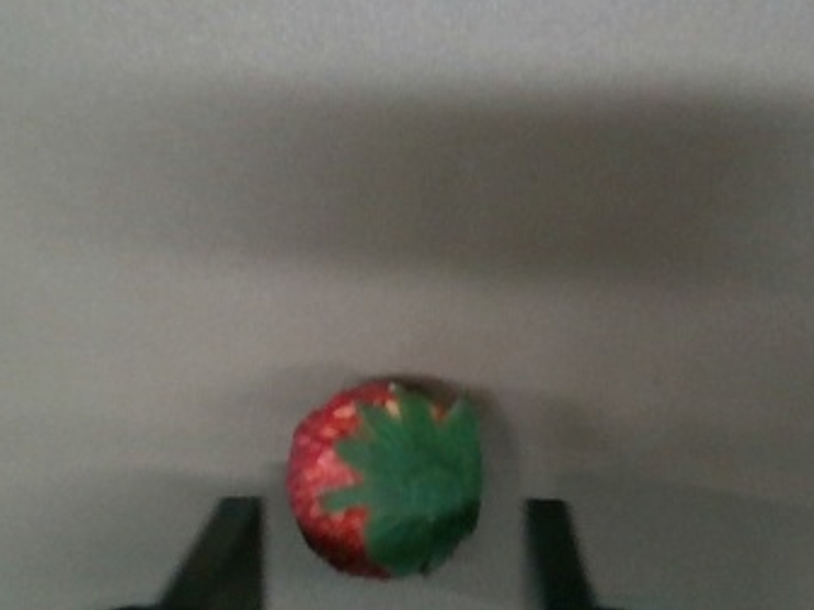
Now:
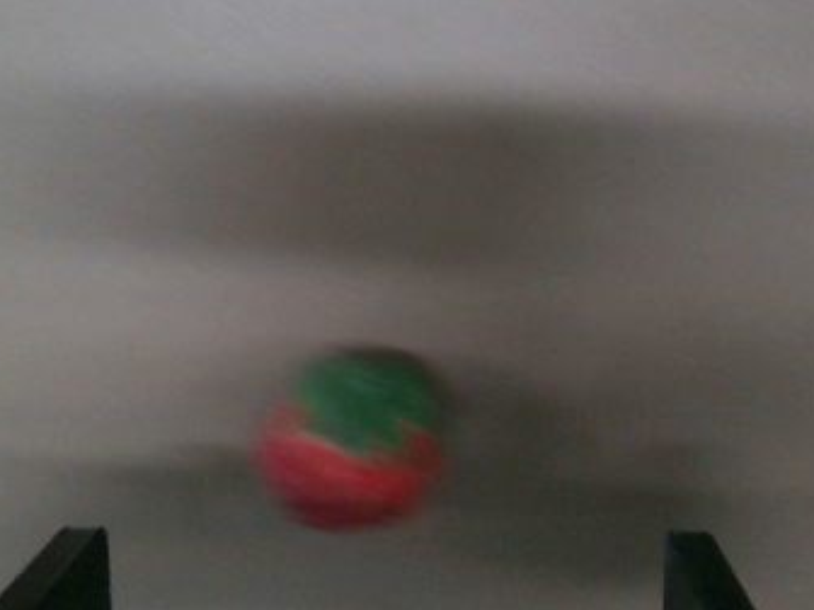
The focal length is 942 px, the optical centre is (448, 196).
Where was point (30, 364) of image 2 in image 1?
[18, 154]
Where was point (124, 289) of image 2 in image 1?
[119, 63]
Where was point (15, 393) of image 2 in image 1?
[4, 189]
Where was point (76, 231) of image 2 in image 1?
out of view
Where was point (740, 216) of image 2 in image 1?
out of view
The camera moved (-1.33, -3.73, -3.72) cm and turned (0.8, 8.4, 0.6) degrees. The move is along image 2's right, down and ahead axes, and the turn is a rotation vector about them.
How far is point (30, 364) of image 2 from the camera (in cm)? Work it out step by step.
Same point in image 1: (18, 154)
Lens distortion: small
Corrected for the turn = (18, 154) rotated by (-0.8, -8.4, -0.6) degrees = (-162, 170)
Parallax in y = 170 - 364 = -194 px
Pixels from centre = 170 - 196 = -26 px
Depth = (focal length * move down - pixels from centre * move ahead) / parallax = (942 * (-3.73) - (-26) * (-3.72)) / (-194) = (-3513.66 - 96.72) / (-194) = -3610.38 / (-194) = 18.6 cm
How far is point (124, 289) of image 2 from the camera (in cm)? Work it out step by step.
Same point in image 1: (119, 63)
Lens distortion: small
Corrected for the turn = (119, 63) rotated by (-0.8, -8.4, -0.6) degrees = (-46, 73)
Parallax in y = 73 - 289 = -216 px
Pixels from centre = 73 - 196 = -123 px
Depth = (focal length * move down - pixels from centre * move ahead) / parallax = (942 * (-3.73) - (-123) * (-3.72)) / (-216) = (-3513.66 - 457.56) / (-216) = -3971.22 / (-216) = 18.4 cm
